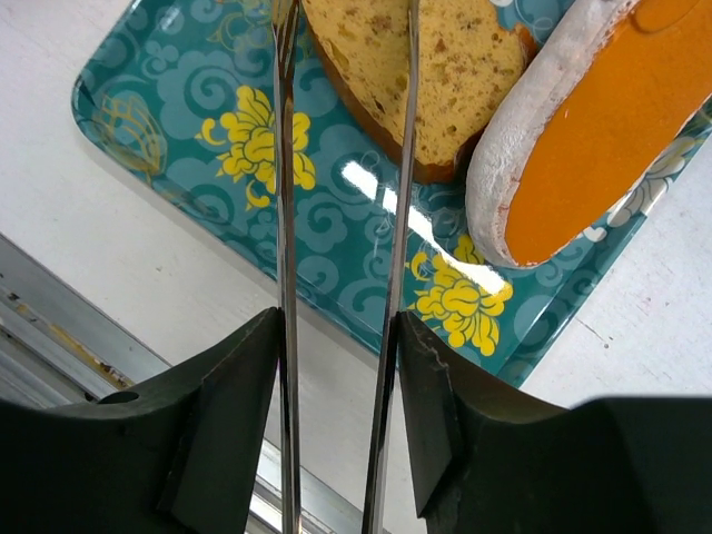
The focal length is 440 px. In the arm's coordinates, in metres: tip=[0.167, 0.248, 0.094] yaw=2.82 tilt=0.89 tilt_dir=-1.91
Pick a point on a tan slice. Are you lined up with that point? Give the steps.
Tan slice: at (473, 60)
Going straight down, the gripper lands at: (340, 306)
Offset right in the image: about 0.062 m
Offset up in the image: about 0.117 m
Image right, in the arm's axes = (cos(yaw), sin(yaw)) = (cos(2.82), sin(2.82)) = (-0.949, 0.316)
Image up, in the arm's axes = (-sin(yaw), cos(yaw)) = (-0.316, -0.949)
Move = offset right * image right + offset up * image up = 0.062 * (-0.949, 0.316) + 0.117 * (-0.316, -0.949) = (-0.096, -0.091) m
Goal = tip + move = (0.167, 0.248) + (-0.096, -0.091) = (0.071, 0.157) m
Distance to move = sqrt((-0.096)^2 + (-0.091)^2) = 0.132 m
Lined up (within 0.02 m)? 0.132 >= 0.02, so no
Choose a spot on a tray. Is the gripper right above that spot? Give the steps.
Tray: at (171, 97)
Going straight down, the gripper lands at: (340, 306)
Offset right in the image: about -0.087 m
Offset up in the image: about 0.106 m
Image right, in the arm's axes = (cos(yaw), sin(yaw)) = (cos(2.82), sin(2.82)) = (-0.949, 0.316)
Image up, in the arm's axes = (-sin(yaw), cos(yaw)) = (-0.316, -0.949)
Move = offset right * image right + offset up * image up = -0.087 * (-0.949, 0.316) + 0.106 * (-0.316, -0.949) = (0.049, -0.128) m
Goal = tip + move = (0.167, 0.248) + (0.049, -0.128) = (0.216, 0.120) m
Distance to move = sqrt(0.049^2 + (-0.128)^2) = 0.137 m
Lined up (within 0.02 m)? 0.137 >= 0.02, so no
